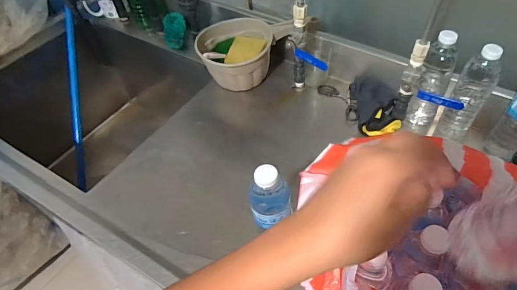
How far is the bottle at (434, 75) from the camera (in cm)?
69.2
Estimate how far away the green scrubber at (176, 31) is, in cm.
94.2
